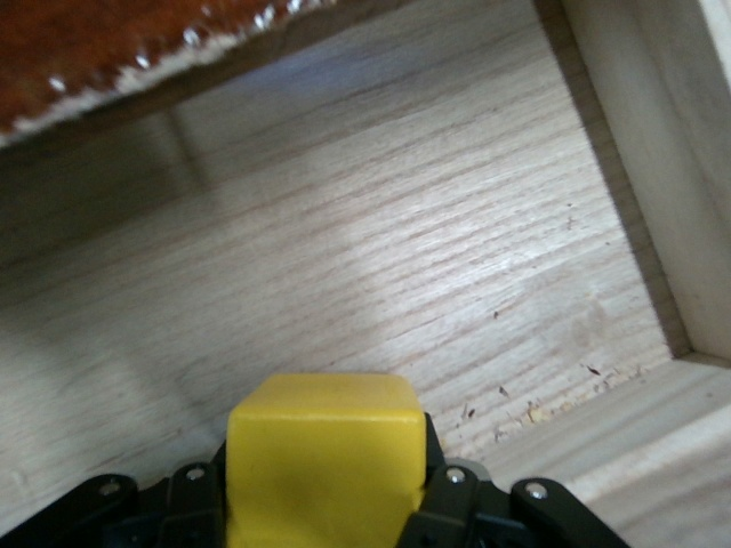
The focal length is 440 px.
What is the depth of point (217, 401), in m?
0.161
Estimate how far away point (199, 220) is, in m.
0.158
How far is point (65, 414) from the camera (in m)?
0.157
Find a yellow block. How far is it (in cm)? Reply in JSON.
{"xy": [326, 450], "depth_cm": 10.8}
